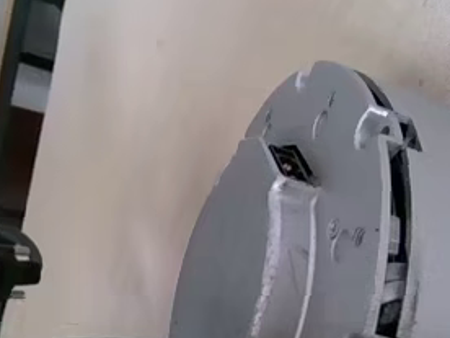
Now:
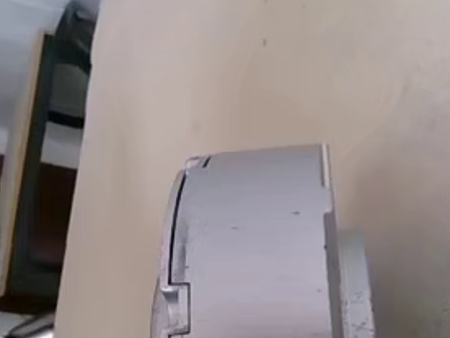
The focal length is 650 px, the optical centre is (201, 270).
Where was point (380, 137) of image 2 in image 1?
[325, 34]
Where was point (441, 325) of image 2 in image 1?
hidden
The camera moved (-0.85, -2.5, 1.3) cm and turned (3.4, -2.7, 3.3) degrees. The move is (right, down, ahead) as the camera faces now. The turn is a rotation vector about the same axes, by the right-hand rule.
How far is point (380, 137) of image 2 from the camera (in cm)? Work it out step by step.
Same point in image 1: (325, 34)
Lens distortion: small
Corrected for the turn = (325, 34) rotated by (-3.4, 2.7, -3.3) degrees = (342, 67)
Disparity in y = 67 - 137 = -70 px
Pixels from centre = 67 - 270 = -203 px
Depth = (focal length * move down - pixels from centre * move ahead) / disparity = (650 * (-2.5) - (-203) * 1.3) / (-70) = (-1625 - (-263.9)) / (-70) = -1361.1 / (-70) = 19.4 cm
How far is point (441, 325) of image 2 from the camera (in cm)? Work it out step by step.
Same point in image 1: hidden, so can't triangulate
Depth: about 15.7 cm
